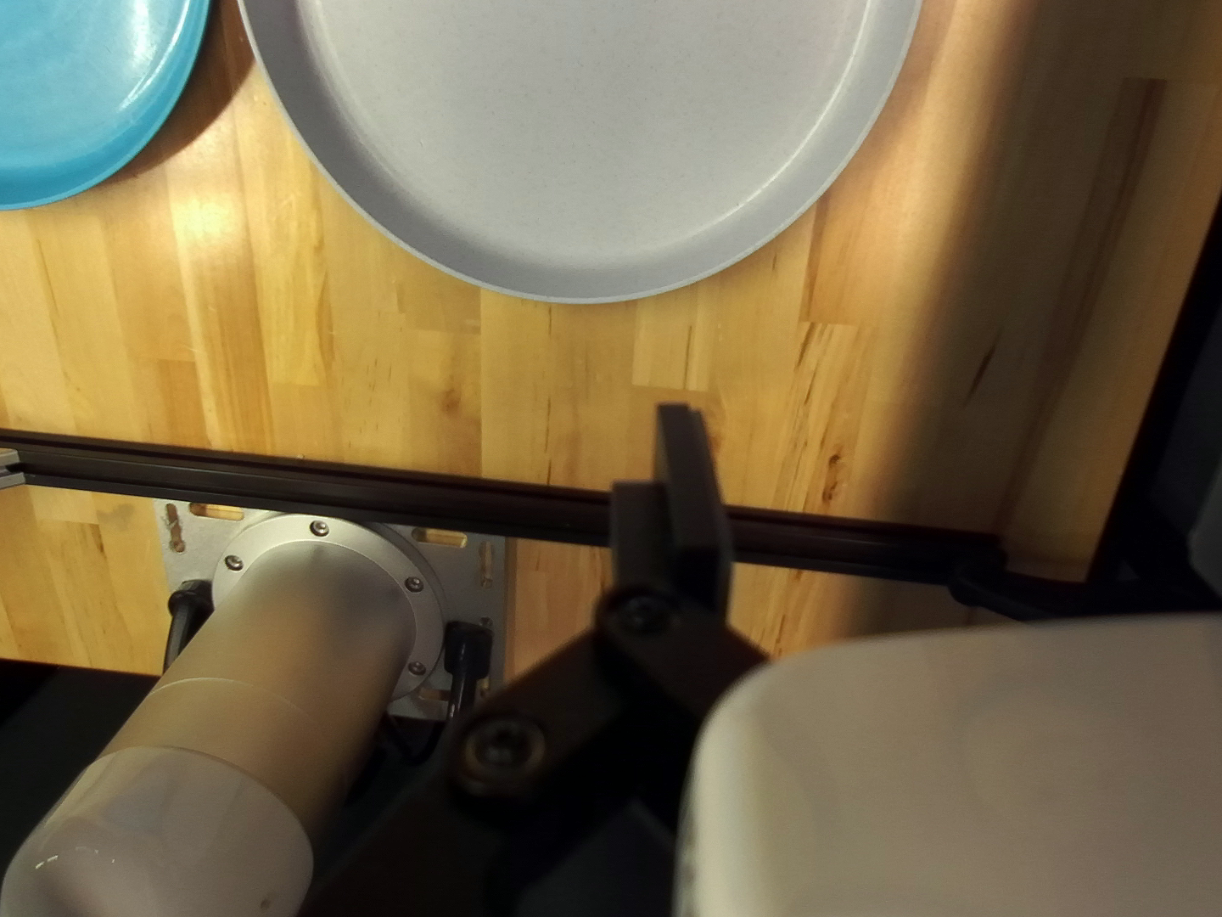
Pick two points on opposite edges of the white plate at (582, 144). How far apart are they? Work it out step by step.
Physical size ≈ 21.3 cm
Opposite edges: (311, 151), (854, 151)
Size in pixels = 854 - 311 = 543 px
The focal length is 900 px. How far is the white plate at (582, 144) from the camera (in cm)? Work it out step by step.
Depth = focal length · physical size / size in pixels = 900 · 21.3 / 543 = 35.3 cm
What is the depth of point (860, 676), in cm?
7.5
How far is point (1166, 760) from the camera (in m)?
0.067
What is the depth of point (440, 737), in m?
0.513
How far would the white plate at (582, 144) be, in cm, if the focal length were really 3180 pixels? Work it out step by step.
Depth = focal length · physical size / size in pixels = 3180 · 21.3 / 543 = 124.7 cm
